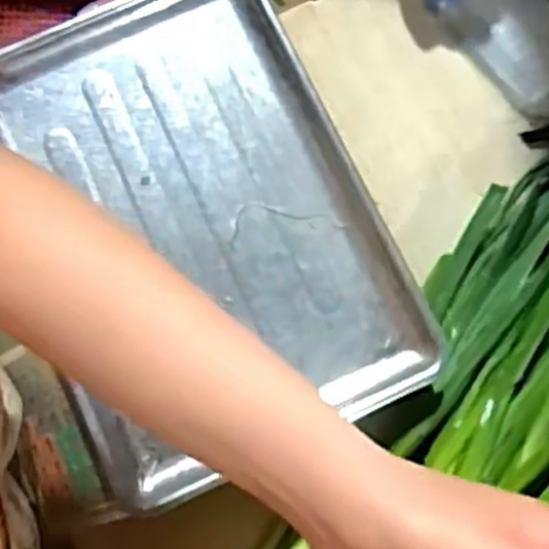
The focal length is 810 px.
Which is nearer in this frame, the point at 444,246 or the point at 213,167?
the point at 213,167

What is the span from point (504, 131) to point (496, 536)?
20.20 inches

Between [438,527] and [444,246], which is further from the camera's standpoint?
[444,246]

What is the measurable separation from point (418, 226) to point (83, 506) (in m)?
0.363

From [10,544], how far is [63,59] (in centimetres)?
33.3

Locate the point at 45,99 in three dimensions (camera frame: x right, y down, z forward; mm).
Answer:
(-170, -130, 577)

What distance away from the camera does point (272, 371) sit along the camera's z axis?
0.333m

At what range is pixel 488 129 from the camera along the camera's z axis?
755 millimetres

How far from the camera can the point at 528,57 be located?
0.756 meters

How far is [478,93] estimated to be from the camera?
760 mm

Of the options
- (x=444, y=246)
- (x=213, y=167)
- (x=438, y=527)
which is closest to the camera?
(x=438, y=527)

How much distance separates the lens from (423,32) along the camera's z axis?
2.500 ft

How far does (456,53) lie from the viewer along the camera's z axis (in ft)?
2.502

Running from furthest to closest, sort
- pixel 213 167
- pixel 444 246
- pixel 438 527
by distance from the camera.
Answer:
pixel 444 246 → pixel 213 167 → pixel 438 527

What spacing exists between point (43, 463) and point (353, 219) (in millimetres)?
297

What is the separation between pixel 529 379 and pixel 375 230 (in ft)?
0.496

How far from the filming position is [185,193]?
1.924 feet

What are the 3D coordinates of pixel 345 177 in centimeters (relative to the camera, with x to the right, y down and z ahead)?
(5.0, -7.2, 59.5)

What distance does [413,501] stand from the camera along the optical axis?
1.036 feet

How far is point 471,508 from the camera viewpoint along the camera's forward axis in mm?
319

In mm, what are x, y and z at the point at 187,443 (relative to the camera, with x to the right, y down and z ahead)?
(-37, 67, 343)

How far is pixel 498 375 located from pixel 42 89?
39.2 centimetres
